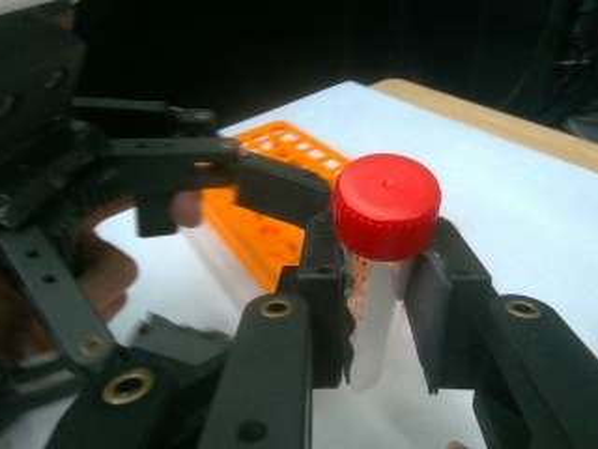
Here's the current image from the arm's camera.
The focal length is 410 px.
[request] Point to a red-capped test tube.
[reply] 380,272
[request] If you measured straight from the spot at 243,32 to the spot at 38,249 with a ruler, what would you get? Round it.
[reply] 1.13 m
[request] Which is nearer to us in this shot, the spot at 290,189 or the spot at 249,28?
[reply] The spot at 290,189
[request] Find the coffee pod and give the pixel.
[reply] I don't see a coffee pod.
